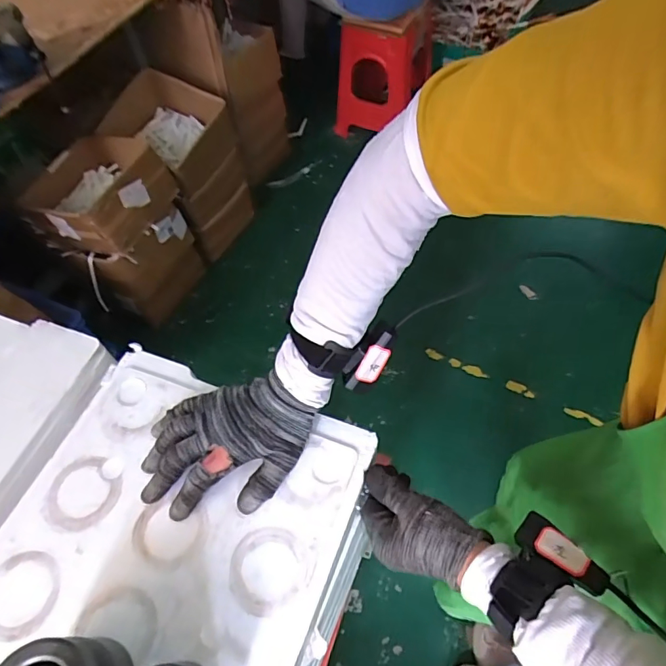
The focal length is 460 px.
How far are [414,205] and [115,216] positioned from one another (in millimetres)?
1230

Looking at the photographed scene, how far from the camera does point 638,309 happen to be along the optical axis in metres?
1.535

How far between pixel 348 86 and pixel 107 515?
205.1 cm

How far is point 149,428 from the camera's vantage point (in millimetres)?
450

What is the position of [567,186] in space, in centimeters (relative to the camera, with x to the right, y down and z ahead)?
(12.6, -7.8, 24.6)

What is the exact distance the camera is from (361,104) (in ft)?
6.920

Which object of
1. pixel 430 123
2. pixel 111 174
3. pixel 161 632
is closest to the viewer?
pixel 430 123

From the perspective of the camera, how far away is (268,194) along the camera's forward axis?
2.129 m

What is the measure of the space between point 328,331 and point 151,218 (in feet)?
4.058

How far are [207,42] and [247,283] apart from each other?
0.775m

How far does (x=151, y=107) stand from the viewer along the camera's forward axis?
62.74 inches

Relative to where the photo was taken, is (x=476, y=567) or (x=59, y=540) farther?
(x=59, y=540)

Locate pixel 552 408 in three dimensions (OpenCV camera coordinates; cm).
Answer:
(70.6, 24.4, 144.1)

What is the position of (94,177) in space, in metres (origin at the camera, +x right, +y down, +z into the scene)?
(-0.715, -0.465, 1.465)

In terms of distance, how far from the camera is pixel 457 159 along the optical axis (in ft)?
0.888

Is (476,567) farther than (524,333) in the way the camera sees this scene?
No

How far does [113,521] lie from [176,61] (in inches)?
61.22

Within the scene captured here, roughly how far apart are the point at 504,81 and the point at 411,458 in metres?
1.333

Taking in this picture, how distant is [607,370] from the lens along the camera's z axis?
4.824ft

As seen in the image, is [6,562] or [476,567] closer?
[476,567]

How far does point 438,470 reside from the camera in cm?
144.7

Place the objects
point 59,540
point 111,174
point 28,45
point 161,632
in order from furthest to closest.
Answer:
point 111,174
point 28,45
point 59,540
point 161,632

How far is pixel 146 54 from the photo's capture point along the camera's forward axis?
5.036ft
